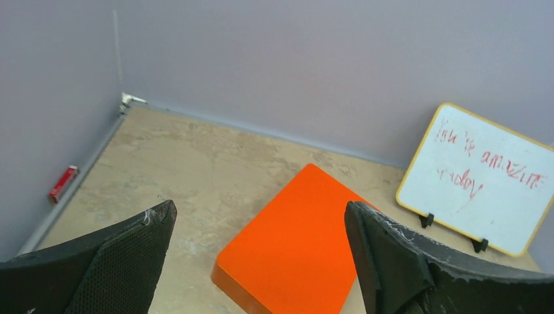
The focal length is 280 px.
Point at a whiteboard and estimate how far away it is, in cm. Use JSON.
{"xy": [477, 181], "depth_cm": 68.7}
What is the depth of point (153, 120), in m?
0.679
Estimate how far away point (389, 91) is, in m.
0.688
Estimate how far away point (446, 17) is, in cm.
56.7
